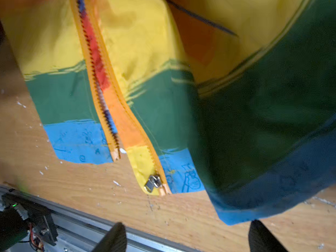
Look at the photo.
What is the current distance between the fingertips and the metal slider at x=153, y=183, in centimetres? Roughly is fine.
approx 9 cm
